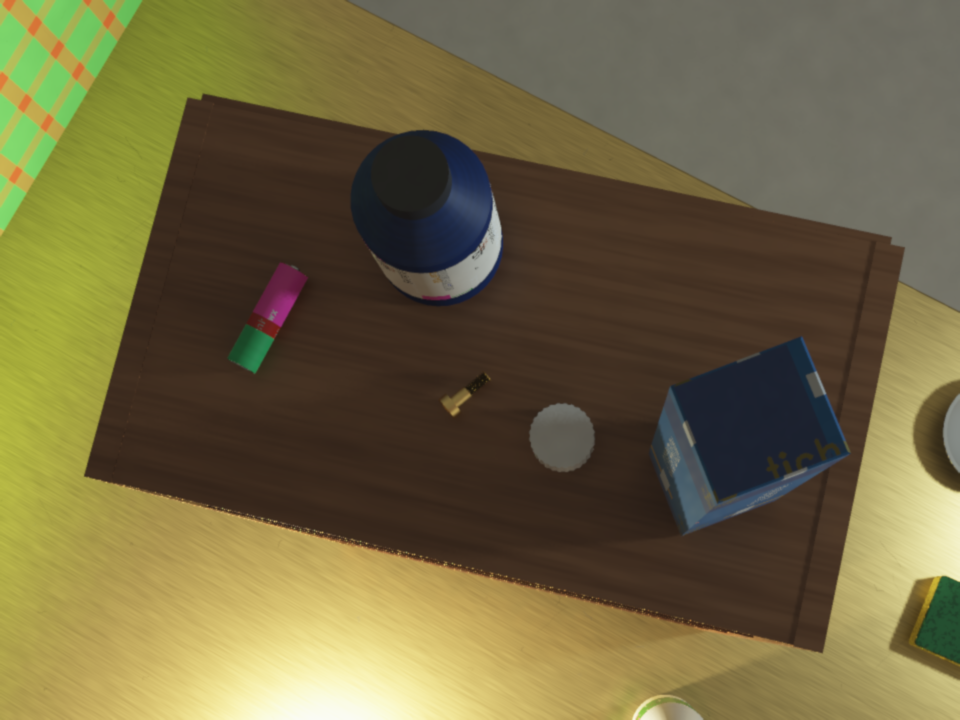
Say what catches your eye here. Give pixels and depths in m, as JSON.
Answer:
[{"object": "battery", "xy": [267, 317], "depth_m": 0.692}, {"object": "box", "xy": [744, 436], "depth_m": 0.473}]

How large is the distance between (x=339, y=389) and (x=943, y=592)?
0.794m

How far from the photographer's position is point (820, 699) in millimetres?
1346

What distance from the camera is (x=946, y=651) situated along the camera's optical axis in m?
1.312

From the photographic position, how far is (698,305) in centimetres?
69.3

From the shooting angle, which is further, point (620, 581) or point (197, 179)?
point (197, 179)

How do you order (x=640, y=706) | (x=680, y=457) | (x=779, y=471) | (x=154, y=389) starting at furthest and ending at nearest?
1. (x=640, y=706)
2. (x=154, y=389)
3. (x=680, y=457)
4. (x=779, y=471)

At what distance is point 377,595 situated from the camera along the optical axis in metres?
1.389

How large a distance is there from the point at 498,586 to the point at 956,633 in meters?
0.395

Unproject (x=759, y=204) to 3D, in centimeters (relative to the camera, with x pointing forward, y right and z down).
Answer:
(219.7, 39.6, -22.1)

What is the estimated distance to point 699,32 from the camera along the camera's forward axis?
2244mm

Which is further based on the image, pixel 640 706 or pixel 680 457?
pixel 640 706

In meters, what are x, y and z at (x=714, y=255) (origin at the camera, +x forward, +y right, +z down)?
(0.696, 0.105, -0.047)

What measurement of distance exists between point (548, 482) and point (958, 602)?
0.752 metres

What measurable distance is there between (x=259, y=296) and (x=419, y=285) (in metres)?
0.091

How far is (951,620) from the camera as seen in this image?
1315 mm

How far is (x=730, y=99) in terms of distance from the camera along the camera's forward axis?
7.299ft

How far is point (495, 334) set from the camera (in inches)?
27.46
